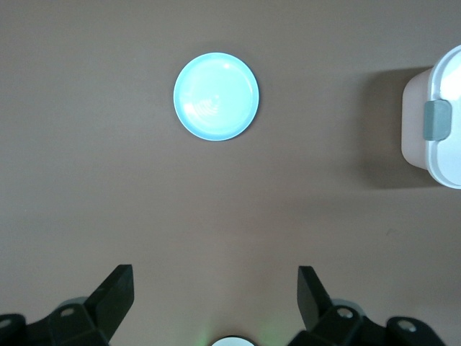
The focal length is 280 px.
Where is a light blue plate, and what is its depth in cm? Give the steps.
Location: (217, 93)
Opposite edges: (216, 52), (216, 140)
Apparent span = 140 - 52 = 88 px
Physical span: about 18.4 cm
Distance = focal length * physical span / apparent span = 280 * 18.4 / 88 = 58.5 cm
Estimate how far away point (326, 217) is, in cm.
64.9
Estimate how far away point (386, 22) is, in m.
0.575
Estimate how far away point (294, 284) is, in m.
0.680
